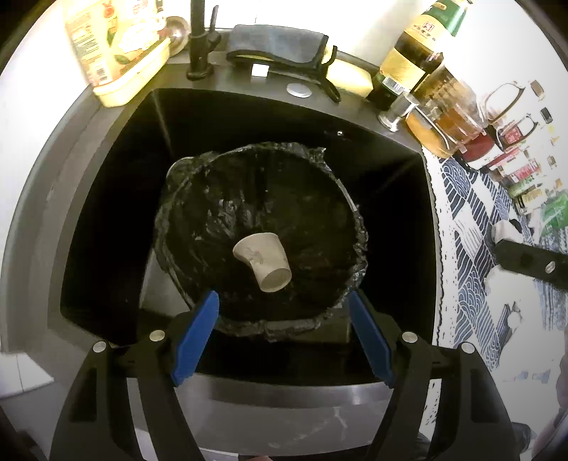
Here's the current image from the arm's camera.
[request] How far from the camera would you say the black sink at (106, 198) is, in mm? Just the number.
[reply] 189
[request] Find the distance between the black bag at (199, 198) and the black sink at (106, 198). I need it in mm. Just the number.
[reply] 131
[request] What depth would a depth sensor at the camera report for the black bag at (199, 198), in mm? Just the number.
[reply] 284
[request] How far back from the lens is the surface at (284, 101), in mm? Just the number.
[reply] 238
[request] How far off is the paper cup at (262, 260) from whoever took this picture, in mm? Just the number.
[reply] 314
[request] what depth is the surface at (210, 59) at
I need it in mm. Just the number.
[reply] 222
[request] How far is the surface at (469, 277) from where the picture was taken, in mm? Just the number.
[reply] 229
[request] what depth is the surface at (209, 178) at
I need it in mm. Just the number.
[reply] 278
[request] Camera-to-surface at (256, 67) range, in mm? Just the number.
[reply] 236
